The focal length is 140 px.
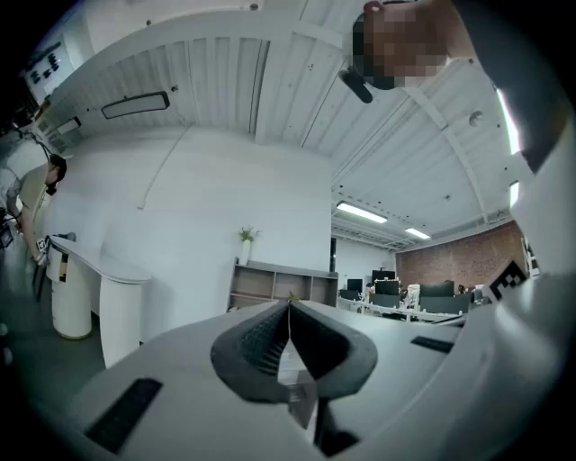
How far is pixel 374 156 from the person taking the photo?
1568 mm

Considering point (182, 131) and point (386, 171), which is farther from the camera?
point (386, 171)

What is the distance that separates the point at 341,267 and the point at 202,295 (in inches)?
156.73

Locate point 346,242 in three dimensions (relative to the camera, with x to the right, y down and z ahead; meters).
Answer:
(2.011, 0.321, 4.310)

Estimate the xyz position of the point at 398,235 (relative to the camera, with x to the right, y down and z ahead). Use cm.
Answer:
(361.7, 7.6, 363.9)

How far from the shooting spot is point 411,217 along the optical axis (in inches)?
106.29

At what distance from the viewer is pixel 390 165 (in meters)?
1.619

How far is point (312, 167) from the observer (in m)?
1.585

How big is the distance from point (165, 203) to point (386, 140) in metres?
2.601

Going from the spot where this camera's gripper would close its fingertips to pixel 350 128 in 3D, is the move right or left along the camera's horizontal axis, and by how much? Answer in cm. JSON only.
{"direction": "right", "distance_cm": 76.9}

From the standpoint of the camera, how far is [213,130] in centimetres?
139.6

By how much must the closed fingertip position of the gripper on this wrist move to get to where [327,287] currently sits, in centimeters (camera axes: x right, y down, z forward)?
(37.9, 46.1, 108.4)

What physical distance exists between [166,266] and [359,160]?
2612mm

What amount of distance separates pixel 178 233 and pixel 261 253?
0.753 m

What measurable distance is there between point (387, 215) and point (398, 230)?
1.069 metres

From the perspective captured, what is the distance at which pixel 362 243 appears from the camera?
445.1 centimetres

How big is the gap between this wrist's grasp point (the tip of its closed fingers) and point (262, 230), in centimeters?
111.7

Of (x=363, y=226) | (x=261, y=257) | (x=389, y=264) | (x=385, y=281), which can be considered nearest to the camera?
(x=261, y=257)

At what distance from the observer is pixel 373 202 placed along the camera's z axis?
2558 millimetres

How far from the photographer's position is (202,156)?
1.252 meters

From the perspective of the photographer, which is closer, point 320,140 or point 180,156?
point 180,156

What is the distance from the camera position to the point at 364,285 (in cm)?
388.8

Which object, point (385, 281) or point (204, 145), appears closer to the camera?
point (204, 145)

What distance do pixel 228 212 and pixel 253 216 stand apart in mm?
231

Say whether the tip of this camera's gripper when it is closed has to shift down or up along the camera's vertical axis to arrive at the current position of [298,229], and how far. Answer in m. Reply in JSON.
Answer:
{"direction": "up", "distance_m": 0.091}

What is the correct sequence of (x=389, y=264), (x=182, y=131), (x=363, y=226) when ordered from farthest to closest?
(x=389, y=264) > (x=363, y=226) > (x=182, y=131)

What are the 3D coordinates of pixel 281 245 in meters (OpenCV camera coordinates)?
(-0.042, 0.110, 1.207)
